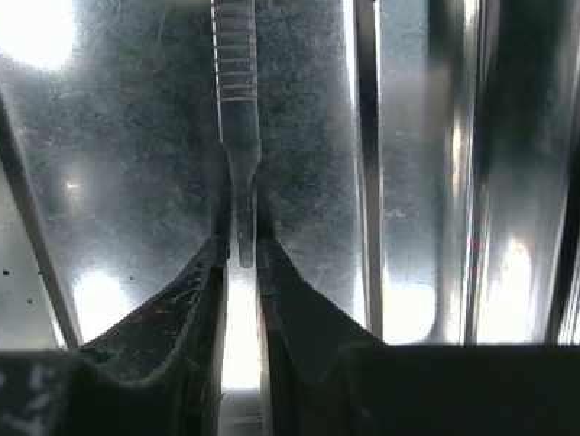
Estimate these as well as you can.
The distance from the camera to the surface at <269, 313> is 10.2 cm.
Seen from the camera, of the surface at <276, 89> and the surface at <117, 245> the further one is the surface at <117, 245>.
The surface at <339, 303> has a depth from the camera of 16.4 cm.
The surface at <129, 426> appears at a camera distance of 4.5 cm.
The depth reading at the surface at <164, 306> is 9.9 cm.
